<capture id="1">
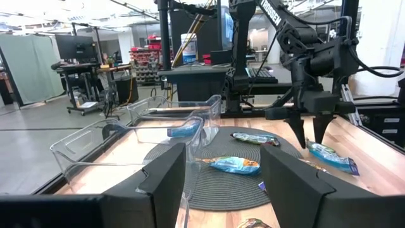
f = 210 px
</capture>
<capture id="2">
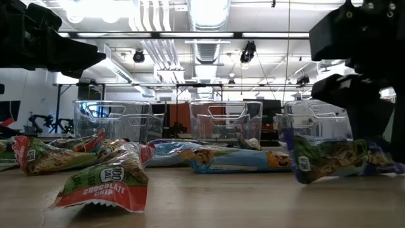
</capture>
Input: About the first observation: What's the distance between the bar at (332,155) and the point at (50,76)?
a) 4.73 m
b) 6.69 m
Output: a
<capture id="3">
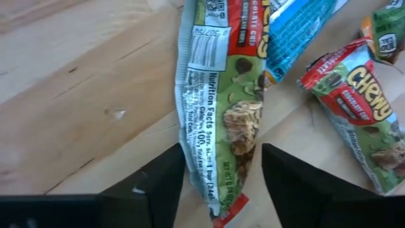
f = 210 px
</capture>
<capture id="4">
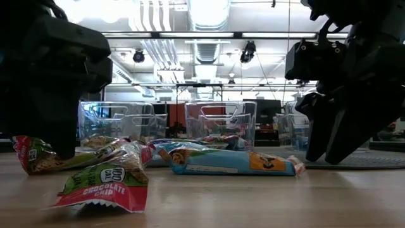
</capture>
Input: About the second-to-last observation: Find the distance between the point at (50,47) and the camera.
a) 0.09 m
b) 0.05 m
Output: a
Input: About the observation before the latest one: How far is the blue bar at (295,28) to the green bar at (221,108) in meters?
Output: 0.05 m
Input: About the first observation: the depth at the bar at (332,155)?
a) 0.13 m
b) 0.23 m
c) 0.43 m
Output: c
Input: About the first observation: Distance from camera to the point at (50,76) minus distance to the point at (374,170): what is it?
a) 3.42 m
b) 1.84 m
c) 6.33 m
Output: a
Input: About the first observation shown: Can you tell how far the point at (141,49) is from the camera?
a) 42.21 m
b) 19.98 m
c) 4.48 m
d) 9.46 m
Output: c
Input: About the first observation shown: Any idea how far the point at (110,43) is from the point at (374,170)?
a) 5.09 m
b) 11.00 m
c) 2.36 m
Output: a
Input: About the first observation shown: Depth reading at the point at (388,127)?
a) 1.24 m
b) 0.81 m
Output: b
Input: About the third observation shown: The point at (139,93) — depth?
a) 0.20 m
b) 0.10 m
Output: b
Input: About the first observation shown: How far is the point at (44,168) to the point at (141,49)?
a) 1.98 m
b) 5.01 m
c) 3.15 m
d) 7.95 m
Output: c
